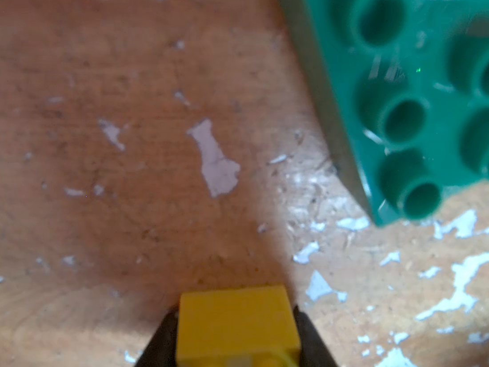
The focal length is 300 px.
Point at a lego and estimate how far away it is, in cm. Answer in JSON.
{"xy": [238, 335], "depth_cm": 7.7}
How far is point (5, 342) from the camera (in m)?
0.092
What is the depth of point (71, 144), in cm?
6.9
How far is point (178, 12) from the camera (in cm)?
6.0
